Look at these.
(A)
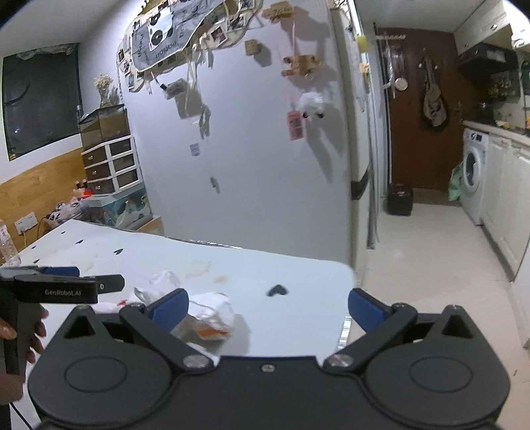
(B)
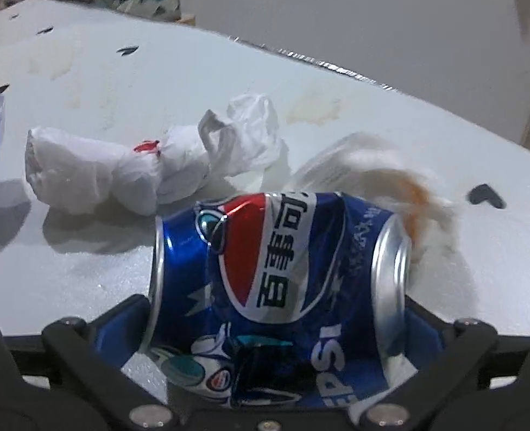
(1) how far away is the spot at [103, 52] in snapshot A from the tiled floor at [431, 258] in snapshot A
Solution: approx 103.2 inches
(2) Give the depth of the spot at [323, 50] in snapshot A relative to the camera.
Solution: It's about 25.4 inches away.
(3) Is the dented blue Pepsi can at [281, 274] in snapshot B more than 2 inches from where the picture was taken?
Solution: Yes
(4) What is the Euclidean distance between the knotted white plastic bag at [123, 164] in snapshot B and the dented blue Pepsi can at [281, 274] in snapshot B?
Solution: I get 5.4 inches.
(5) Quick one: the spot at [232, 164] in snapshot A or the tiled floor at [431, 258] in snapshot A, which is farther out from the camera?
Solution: The tiled floor at [431, 258] in snapshot A is further away.
